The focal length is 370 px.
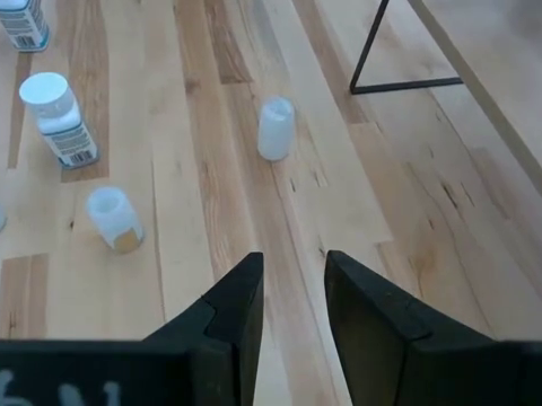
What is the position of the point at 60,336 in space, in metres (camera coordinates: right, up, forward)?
(-0.167, -0.106, 0.283)

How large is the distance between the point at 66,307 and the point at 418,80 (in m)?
0.479

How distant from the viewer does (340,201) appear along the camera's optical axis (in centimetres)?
37.6

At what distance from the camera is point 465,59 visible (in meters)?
0.278

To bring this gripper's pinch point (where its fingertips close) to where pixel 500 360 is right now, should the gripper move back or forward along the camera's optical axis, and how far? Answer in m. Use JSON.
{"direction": "back", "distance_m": 0.069}

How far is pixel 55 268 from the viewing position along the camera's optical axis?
0.310m

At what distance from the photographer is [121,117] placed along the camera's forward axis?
407mm

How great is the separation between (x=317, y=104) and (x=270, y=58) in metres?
0.099

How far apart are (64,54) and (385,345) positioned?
1.720 ft

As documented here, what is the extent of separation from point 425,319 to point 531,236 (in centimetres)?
38.8

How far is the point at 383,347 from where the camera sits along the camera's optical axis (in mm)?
67

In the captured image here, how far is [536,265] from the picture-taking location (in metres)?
0.358

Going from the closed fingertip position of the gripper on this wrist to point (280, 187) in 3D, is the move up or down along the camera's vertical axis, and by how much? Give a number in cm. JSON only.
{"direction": "up", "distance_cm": 3.5}

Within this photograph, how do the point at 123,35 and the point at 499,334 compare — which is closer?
the point at 499,334

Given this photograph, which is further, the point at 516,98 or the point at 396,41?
the point at 396,41

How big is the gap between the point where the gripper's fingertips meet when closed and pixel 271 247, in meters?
0.234

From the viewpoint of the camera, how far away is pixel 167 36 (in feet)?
1.611

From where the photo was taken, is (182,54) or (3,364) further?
(182,54)

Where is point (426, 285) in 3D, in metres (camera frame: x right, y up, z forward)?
(0.140, -0.075, 0.336)

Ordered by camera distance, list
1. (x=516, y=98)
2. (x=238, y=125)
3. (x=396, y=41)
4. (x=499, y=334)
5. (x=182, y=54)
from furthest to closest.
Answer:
(x=396, y=41) → (x=182, y=54) → (x=238, y=125) → (x=499, y=334) → (x=516, y=98)

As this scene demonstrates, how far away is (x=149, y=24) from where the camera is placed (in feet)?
1.645

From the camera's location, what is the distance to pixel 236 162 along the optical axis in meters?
0.389

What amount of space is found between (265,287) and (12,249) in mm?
226

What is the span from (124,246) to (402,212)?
0.879 feet

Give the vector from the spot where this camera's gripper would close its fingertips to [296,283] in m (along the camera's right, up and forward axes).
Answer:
(0.015, -0.051, 0.216)

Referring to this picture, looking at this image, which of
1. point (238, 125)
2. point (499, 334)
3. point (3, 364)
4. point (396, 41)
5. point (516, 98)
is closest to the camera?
point (3, 364)

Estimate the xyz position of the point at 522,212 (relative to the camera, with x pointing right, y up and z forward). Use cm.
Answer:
(26.2, -1.0, 38.9)
